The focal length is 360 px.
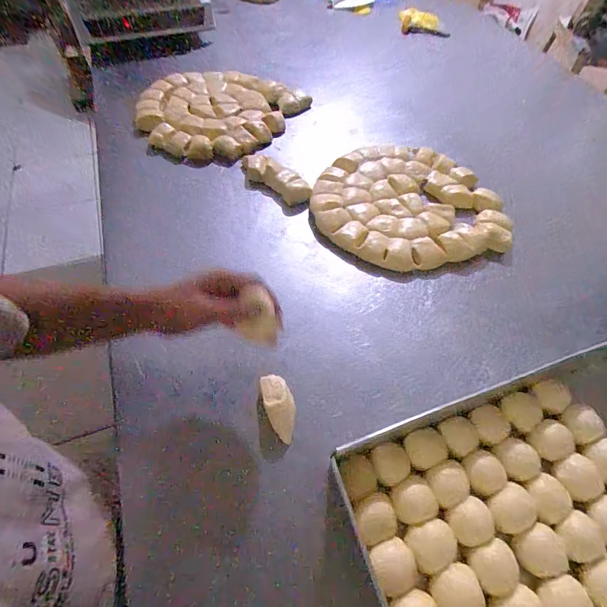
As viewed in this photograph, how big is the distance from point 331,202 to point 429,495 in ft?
1.404

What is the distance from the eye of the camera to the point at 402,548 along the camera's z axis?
12.92 inches

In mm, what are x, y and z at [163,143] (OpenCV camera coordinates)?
(-266, -304, 685)

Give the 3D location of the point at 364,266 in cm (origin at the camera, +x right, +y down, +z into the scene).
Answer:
(9.1, -5.5, 53.6)

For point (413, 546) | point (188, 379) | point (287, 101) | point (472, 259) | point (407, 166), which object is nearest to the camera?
point (413, 546)

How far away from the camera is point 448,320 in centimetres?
49.7

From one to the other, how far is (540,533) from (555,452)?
0.083 metres

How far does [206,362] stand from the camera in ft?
1.268

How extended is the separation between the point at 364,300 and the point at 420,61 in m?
0.711

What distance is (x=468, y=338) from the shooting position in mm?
485

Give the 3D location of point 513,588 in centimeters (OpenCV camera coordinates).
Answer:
(18.3, 24.8, 31.3)

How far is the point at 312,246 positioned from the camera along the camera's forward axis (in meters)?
0.559

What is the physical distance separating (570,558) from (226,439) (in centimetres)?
34.5

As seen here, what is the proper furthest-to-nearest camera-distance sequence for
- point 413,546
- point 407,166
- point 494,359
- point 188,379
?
point 407,166
point 494,359
point 188,379
point 413,546

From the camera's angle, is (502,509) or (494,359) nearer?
(502,509)

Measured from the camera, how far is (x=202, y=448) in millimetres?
384

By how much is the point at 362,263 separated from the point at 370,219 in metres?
0.085

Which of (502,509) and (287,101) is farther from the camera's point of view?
(287,101)

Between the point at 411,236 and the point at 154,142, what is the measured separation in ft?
1.682

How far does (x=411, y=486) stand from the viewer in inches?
13.82

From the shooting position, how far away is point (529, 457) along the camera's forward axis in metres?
0.364

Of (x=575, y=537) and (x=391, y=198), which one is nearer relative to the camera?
(x=575, y=537)

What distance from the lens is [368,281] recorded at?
52.4cm
